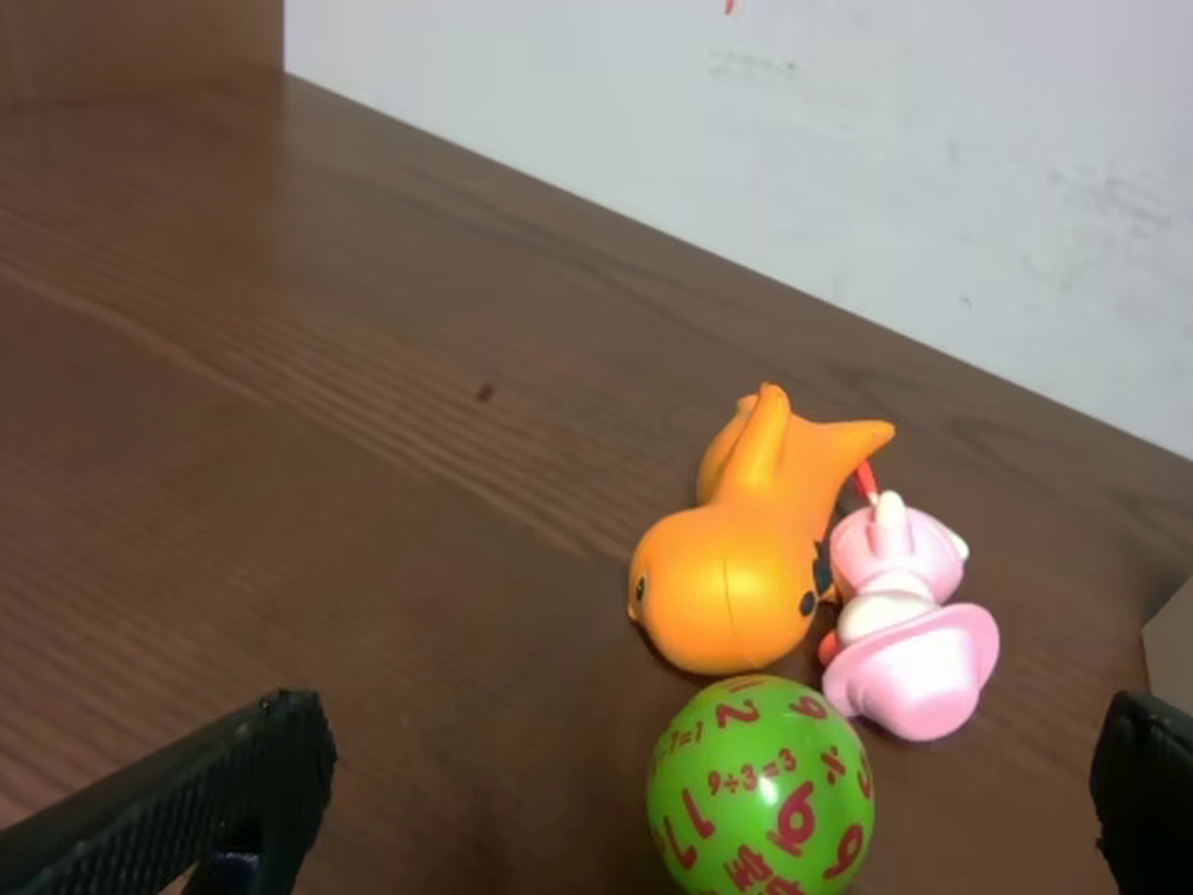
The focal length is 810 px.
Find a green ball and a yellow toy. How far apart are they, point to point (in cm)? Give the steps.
Green ball: at (761, 804), depth: about 21.0 cm
Yellow toy: at (724, 595), depth: about 27.3 cm
Offset across the image: about 4.4 cm
Depth offset = 27.3 - 21.0 = 6.3 cm
Straight-line distance = sqrt(offset across the image^2 + depth offset^2) = sqrt(4.4^2 + 6.3^2) = 7.7 cm
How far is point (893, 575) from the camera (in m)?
0.315
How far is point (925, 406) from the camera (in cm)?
53.4
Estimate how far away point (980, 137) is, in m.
0.529
